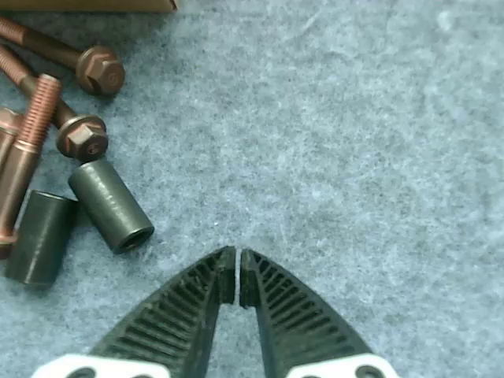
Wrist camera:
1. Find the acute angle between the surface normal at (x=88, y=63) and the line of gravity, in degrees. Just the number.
20
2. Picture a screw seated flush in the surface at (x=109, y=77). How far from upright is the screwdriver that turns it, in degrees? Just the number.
80
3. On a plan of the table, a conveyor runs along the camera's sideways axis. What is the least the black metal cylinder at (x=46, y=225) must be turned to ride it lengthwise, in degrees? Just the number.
76
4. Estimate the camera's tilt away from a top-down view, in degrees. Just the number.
11
